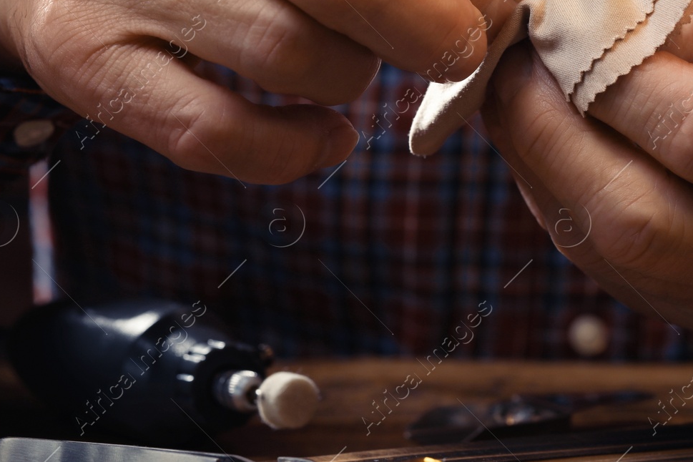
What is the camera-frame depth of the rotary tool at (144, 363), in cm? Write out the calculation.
Edge pixels: (21, 378), (309, 378)
True size parallel to the image plane ~ 6.3 cm
Size in the image = 309 - 21 = 288 px
Focal length ~ 2640 px
Distance = focal length * true size / size in the image = 2640 * 6.3 / 288 = 57.8 cm
